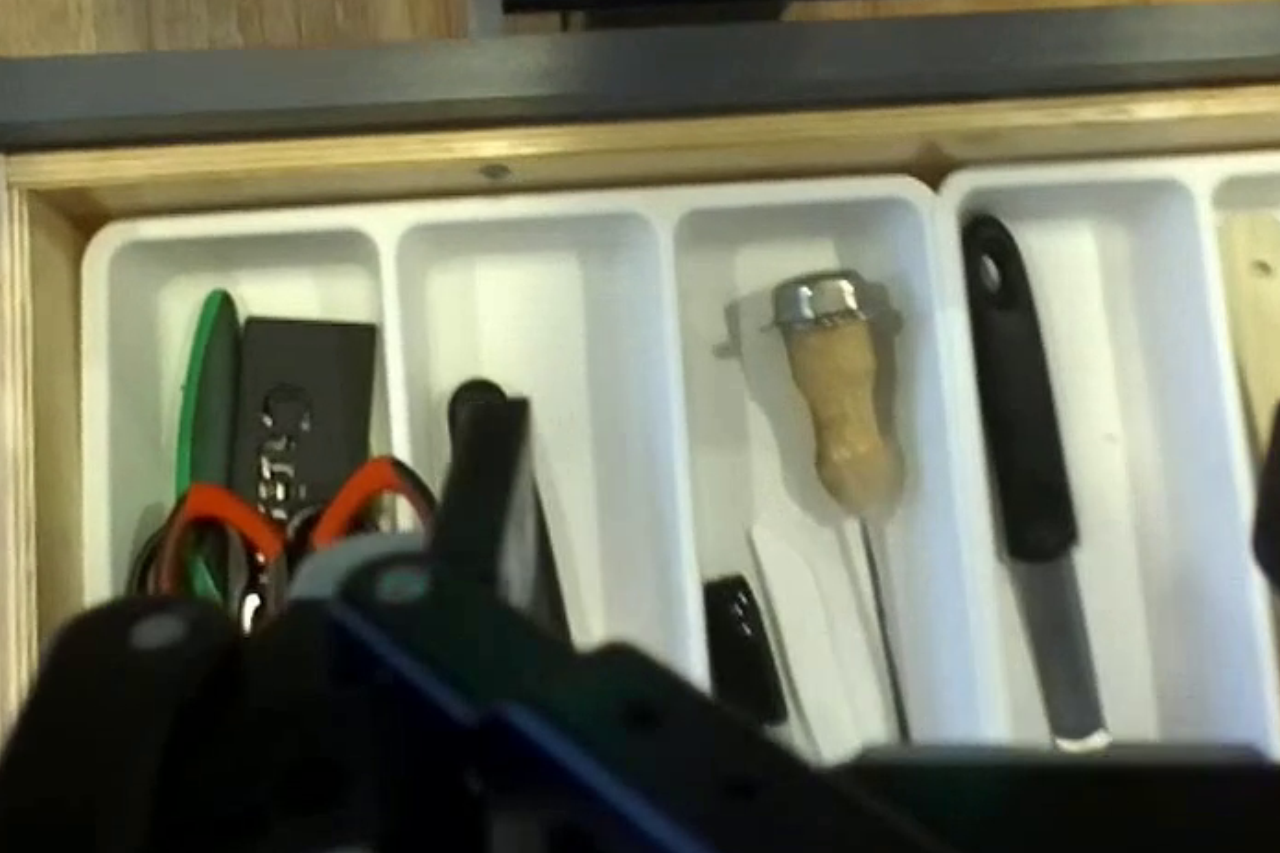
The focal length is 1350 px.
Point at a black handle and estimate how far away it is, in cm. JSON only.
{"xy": [1006, 334], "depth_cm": 48.3}
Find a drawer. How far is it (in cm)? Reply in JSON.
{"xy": [98, 140], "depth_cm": 43.3}
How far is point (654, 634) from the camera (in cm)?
46.0
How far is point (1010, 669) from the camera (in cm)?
47.2
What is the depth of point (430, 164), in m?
0.45
